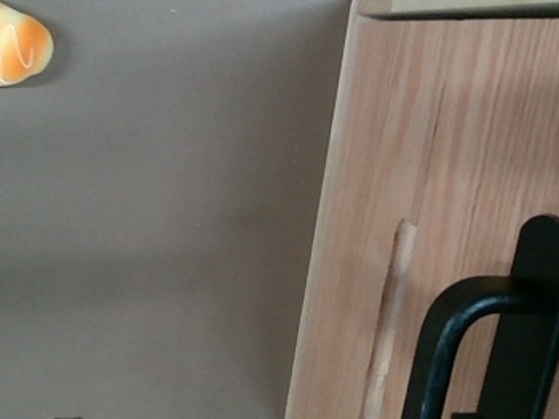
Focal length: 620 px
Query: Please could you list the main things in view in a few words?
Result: Wooden panel, black handle, grey surface, small orange-and-cream object
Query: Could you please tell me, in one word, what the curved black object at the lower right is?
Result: Handle
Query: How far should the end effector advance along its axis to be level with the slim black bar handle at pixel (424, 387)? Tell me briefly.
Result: 2.7 cm more.
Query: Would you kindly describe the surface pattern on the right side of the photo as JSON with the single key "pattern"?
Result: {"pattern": "wood grain"}
